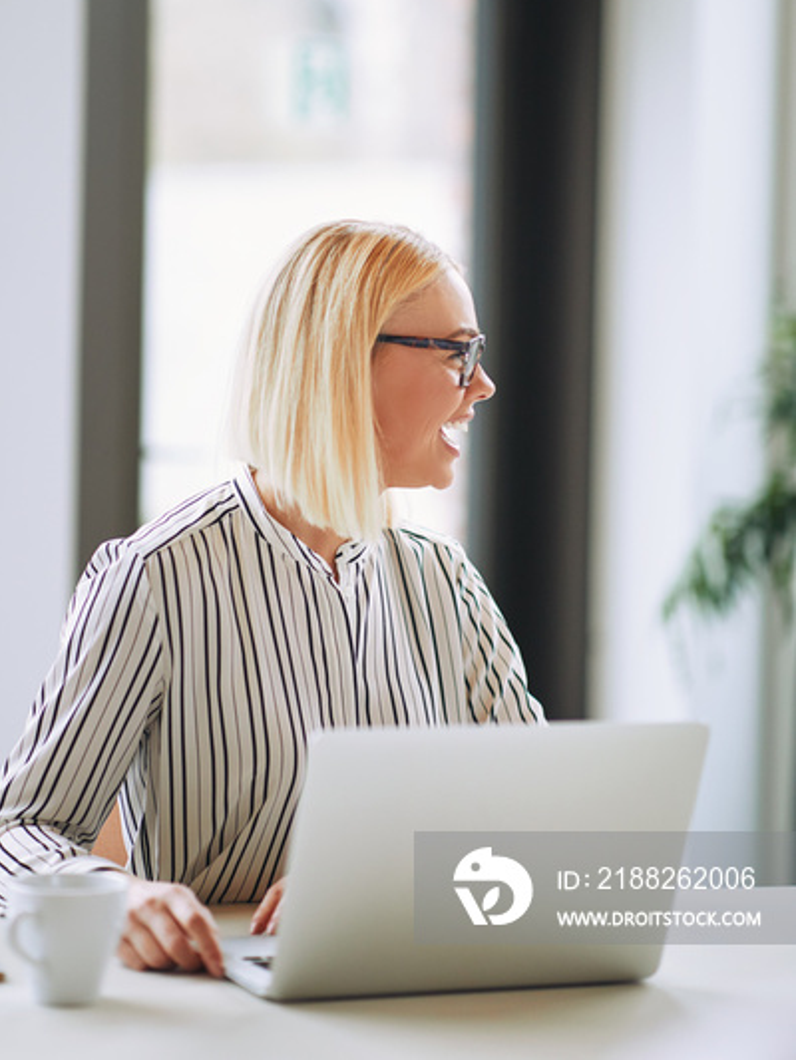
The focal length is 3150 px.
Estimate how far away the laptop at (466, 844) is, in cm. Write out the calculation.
Opposite edges: (225, 944), (668, 928)
Real span ≈ 31.8 cm
Span in pixels = sqrt((668 - 225)^2 + (944 - 928)^2) = 443 px
Distance = focal length * real span / span in pixels = 3150 * 31.8 / 443 = 226.1 cm
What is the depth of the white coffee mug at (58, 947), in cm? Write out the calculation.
Opposite edges: (65, 871), (65, 1006)
Real span ≈ 9.6 cm
Span in pixels = 1006 - 871 = 135 px
Distance = focal length * real span / span in pixels = 3150 * 9.6 / 135 = 224.0 cm
